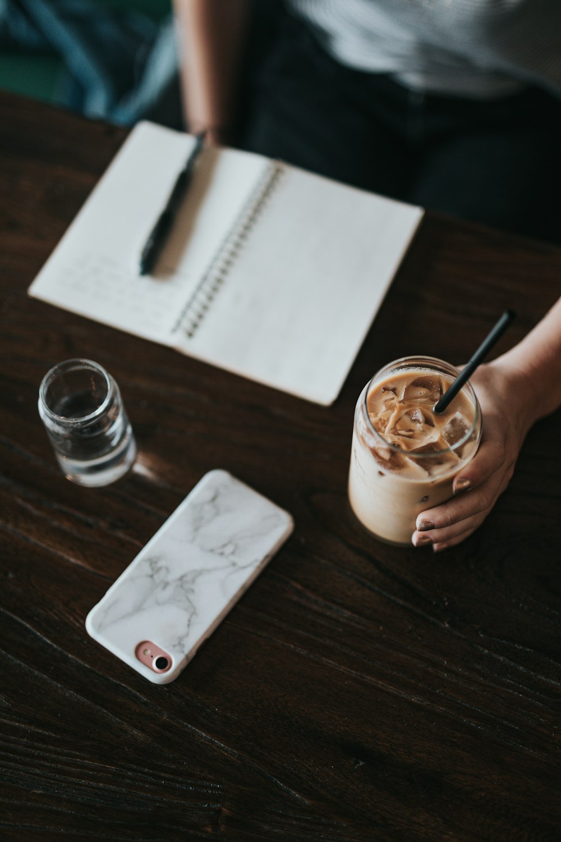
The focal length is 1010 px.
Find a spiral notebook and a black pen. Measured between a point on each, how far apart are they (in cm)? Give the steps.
Spiral notebook: at (234, 260), depth ≈ 75.8 cm
Black pen: at (169, 210), depth ≈ 77.5 cm
Offset in the image plane ≈ 6.5 cm
Depth offset = 77.5 − 75.8 = 1.7 cm
Distance = √(offset in the image plane² + depth offset²) = √(6.5² + 1.7²) = 6.7 cm
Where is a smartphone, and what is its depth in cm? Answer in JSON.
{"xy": [188, 576], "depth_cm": 63.9}
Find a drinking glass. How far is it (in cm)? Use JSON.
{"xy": [410, 467], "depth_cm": 57.7}
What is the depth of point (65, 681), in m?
0.62
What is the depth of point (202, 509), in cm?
66.1
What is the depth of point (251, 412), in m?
0.70
